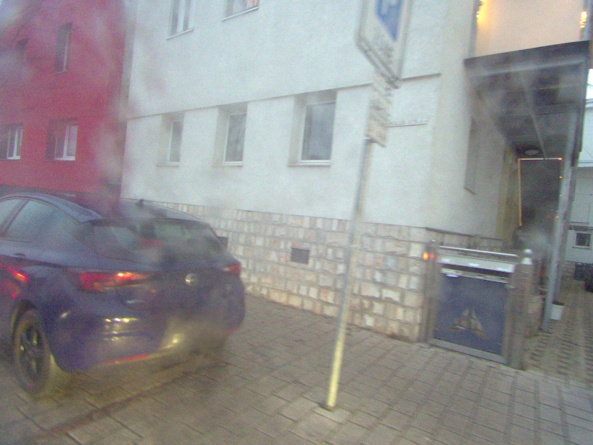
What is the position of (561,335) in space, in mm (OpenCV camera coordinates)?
(4643, 1900, 6105)

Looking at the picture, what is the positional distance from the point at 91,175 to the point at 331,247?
789cm

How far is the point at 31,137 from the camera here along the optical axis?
40.9ft

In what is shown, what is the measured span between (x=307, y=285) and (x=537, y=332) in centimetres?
408

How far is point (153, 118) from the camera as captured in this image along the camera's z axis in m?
8.84

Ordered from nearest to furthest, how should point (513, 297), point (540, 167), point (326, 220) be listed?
point (513, 297) < point (326, 220) < point (540, 167)

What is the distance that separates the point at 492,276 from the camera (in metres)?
4.37

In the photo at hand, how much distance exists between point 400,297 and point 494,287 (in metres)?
1.15

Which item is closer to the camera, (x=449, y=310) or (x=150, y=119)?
(x=449, y=310)

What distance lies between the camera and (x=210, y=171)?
7.44m

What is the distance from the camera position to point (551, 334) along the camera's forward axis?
6.10 metres

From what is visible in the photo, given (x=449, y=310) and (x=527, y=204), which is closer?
(x=449, y=310)

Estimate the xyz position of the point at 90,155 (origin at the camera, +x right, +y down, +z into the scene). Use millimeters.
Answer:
(-5605, -1762, 10370)

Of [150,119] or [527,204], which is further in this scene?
[527,204]

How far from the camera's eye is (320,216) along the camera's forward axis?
5.74 meters

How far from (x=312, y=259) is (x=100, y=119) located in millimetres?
7719

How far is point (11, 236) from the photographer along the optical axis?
10.7 ft

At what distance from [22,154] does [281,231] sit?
11.2m

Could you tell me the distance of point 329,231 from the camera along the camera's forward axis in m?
5.65

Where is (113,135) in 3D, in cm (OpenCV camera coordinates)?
(-490, -226, 1022)

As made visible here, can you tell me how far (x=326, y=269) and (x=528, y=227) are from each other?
31.3 feet

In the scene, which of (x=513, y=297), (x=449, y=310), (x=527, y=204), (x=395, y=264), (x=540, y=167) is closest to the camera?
(x=513, y=297)

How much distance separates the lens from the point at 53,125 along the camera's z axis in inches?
468
